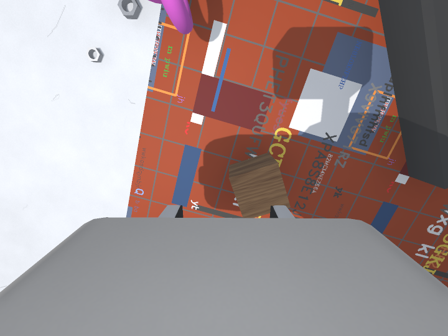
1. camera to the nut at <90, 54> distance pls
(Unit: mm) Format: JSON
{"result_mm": 159}
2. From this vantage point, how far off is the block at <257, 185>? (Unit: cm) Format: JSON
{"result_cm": 14.7}
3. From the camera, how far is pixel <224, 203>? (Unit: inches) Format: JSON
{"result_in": 7.6}
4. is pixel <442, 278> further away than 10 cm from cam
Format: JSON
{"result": true}
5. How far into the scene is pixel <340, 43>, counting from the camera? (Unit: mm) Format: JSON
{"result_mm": 153}
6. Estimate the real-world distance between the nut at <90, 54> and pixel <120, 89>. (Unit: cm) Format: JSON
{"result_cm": 3.2}
